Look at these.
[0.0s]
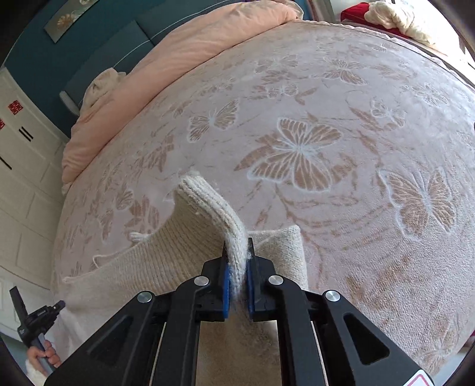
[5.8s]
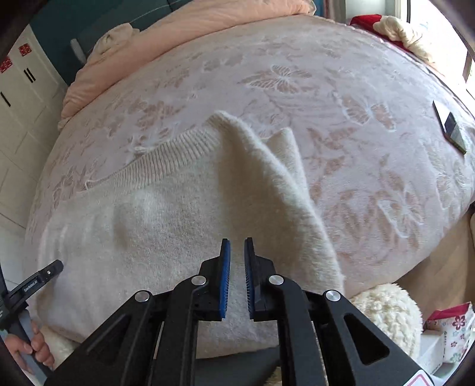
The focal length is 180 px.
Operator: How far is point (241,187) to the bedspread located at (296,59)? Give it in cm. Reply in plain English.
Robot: Between point (241,187) and the bedspread located at (296,59), the distance is 39.8 cm.
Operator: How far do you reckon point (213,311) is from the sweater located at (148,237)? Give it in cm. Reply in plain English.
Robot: The distance of point (213,311) from the sweater located at (148,237) is about 14.1 cm.
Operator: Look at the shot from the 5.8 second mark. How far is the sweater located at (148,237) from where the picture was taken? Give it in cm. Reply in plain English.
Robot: The camera is separated from the sweater located at (148,237) by 17.5 cm.
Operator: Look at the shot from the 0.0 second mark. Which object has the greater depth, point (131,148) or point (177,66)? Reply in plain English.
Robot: Of point (131,148) and point (177,66), the one with the larger depth is point (177,66).
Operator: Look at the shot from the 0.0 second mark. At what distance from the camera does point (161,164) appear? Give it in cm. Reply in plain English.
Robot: The estimated depth of point (161,164) from the camera is 34.1 cm.
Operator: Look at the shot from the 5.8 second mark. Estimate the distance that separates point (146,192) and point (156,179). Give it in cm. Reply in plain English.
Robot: Point (146,192) and point (156,179) sit about 1.9 cm from each other.
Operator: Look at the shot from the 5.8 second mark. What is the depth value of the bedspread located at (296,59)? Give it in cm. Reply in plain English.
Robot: The distance from the camera to the bedspread located at (296,59) is 34.0 cm.
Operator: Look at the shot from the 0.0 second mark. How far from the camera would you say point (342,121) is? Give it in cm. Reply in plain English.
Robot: The depth of point (342,121) is 22.0 cm.
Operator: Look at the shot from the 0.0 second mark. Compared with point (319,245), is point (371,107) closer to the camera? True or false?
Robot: false
